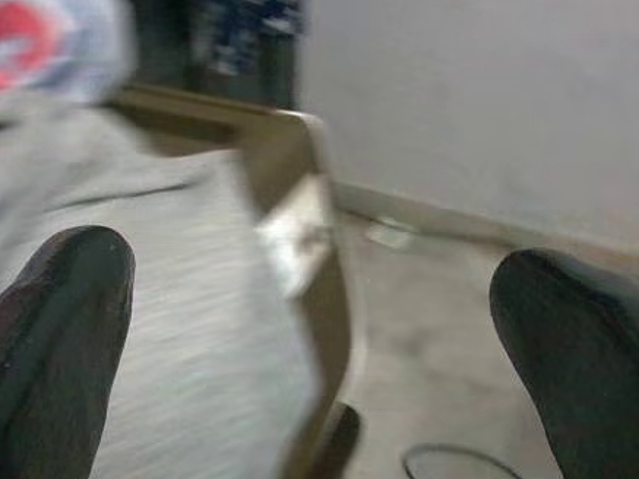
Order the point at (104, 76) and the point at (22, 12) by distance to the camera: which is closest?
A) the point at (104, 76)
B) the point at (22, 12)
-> B
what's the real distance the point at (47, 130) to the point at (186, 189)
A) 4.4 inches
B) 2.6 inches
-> B
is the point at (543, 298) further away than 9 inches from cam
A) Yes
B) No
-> B
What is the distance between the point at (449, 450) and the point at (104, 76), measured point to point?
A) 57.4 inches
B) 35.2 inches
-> B
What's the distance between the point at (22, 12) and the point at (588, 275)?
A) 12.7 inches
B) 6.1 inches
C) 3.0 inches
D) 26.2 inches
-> A
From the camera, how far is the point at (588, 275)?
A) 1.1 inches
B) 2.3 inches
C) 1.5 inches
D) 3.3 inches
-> D
